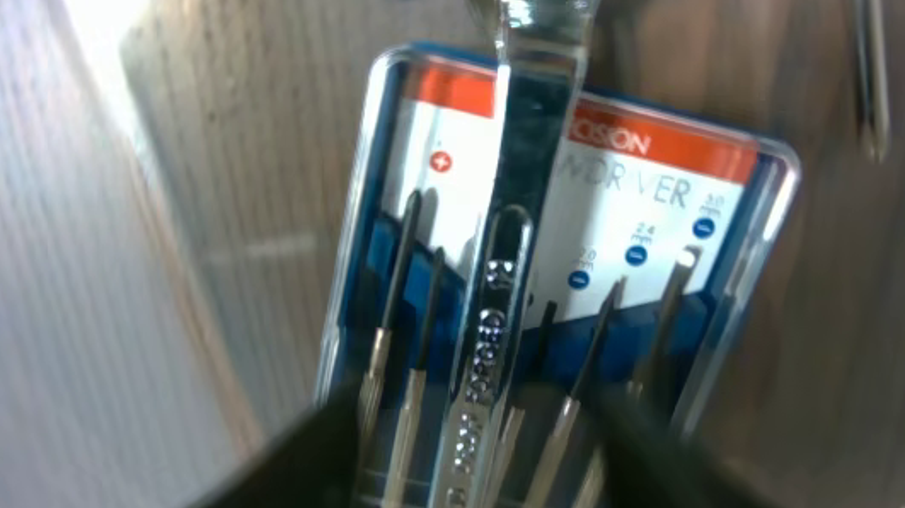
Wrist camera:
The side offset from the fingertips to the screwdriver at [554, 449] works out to 1.6 cm right.
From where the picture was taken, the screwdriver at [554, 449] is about 11.6 cm away.
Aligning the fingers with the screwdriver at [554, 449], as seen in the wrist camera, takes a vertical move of 2.1 cm down.
